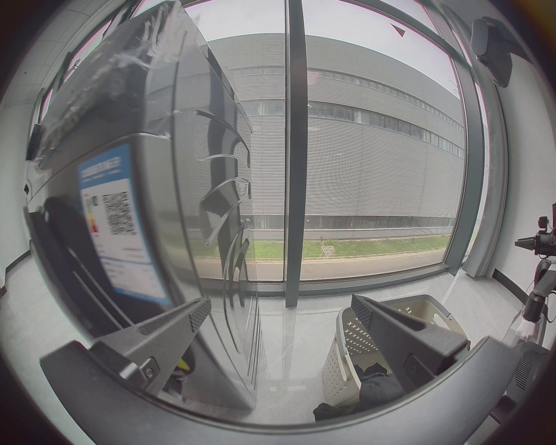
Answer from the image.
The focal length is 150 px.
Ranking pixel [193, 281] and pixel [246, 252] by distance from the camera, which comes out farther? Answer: Pixel [246, 252]
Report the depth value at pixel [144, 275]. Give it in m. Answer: 0.079 metres
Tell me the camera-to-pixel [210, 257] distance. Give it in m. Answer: 0.149 metres
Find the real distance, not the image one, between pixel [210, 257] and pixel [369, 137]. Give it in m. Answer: 0.861 metres
